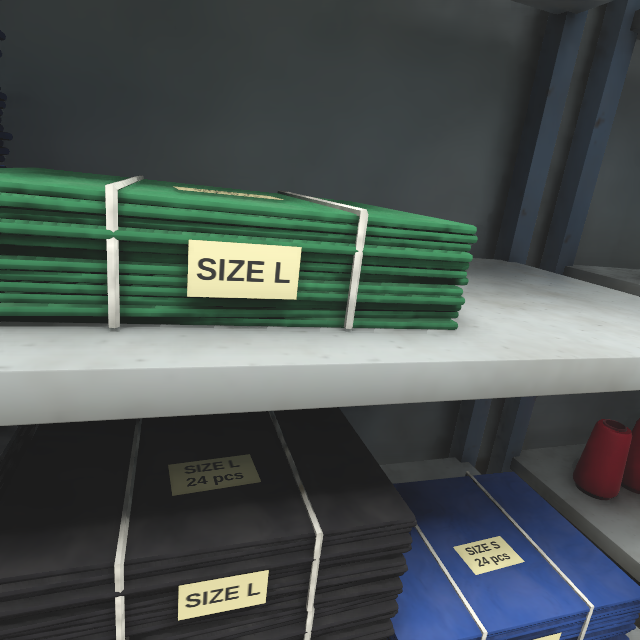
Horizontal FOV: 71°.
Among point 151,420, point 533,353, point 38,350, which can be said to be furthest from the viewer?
point 151,420

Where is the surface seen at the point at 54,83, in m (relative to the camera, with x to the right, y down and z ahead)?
(-0.300, -0.268, 0.508)

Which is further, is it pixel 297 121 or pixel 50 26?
pixel 297 121

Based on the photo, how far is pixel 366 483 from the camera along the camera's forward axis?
0.386 m

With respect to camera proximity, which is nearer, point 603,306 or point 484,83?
point 603,306

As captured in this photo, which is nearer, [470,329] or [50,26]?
[470,329]

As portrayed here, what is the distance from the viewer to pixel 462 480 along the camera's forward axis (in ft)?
2.125

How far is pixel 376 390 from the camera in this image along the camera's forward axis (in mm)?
237

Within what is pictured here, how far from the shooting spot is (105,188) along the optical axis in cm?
21.2

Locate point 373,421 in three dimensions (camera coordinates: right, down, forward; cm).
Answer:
(9.5, 18.1, 79.9)

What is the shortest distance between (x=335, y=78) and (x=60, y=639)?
25.21 inches

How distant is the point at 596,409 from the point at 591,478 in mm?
278

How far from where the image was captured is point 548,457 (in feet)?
2.850

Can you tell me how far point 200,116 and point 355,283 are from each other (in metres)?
0.414

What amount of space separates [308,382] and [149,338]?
8.4cm

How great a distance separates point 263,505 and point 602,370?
0.257m

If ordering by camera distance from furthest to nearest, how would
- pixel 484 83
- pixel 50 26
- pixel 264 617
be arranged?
pixel 484 83 → pixel 50 26 → pixel 264 617

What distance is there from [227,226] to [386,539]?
0.876ft

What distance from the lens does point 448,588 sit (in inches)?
18.33

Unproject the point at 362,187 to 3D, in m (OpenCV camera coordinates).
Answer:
(0.062, -0.194, 0.658)

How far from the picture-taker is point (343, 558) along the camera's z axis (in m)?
0.343

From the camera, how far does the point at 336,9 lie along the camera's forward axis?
0.574 m

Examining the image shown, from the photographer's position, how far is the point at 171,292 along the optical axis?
24.0cm
